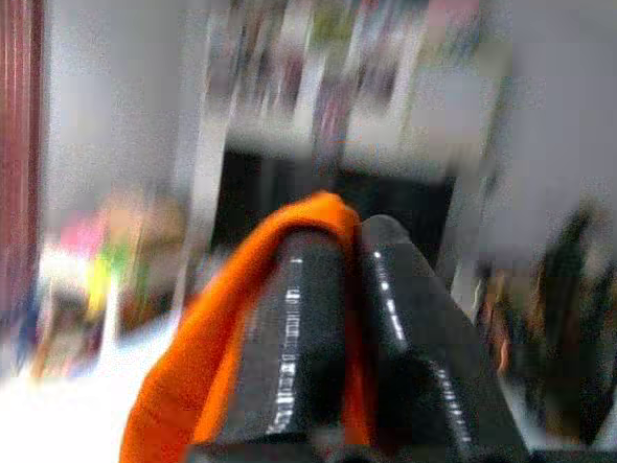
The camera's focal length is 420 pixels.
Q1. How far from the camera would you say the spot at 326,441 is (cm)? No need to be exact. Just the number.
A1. 7

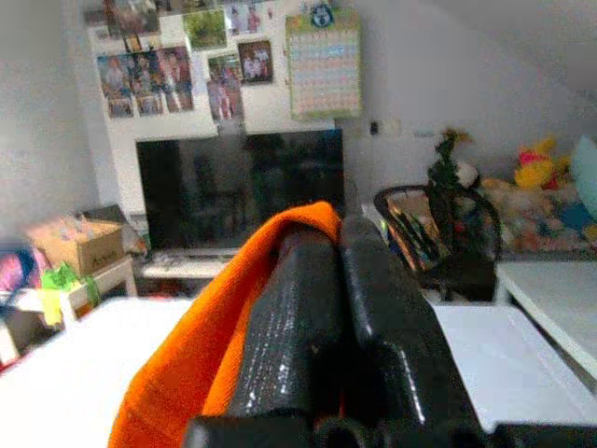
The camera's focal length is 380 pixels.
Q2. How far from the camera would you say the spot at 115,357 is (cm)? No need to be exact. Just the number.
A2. 58

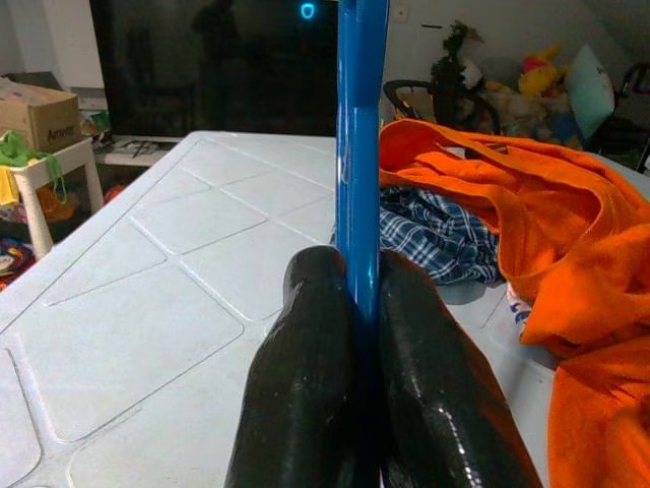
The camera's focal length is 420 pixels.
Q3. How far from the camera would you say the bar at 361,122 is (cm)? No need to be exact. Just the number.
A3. 9

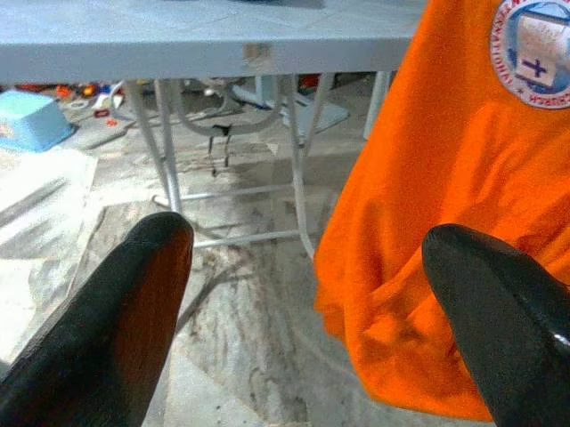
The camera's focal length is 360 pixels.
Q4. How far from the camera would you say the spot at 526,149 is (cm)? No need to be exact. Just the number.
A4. 26

